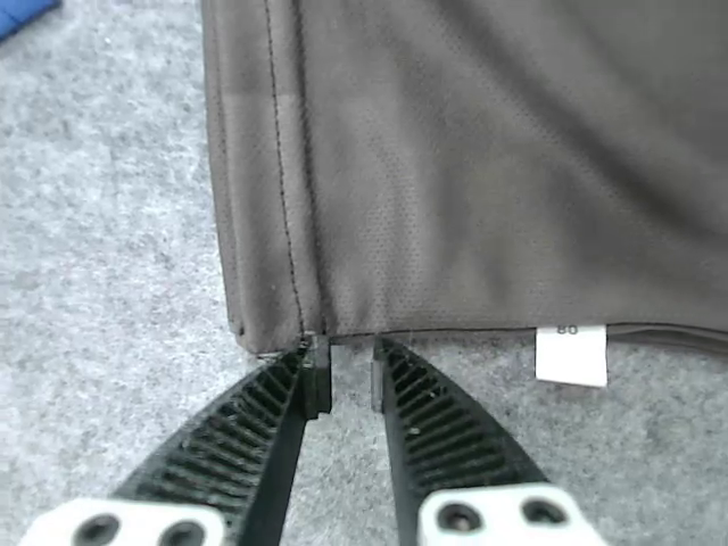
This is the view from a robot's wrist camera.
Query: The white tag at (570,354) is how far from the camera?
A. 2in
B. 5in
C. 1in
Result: B
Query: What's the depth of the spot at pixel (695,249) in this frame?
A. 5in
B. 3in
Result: A
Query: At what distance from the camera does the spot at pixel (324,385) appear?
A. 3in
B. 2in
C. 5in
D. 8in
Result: C
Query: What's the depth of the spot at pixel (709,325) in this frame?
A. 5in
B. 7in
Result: A
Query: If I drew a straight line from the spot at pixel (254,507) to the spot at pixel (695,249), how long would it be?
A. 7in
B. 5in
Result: B
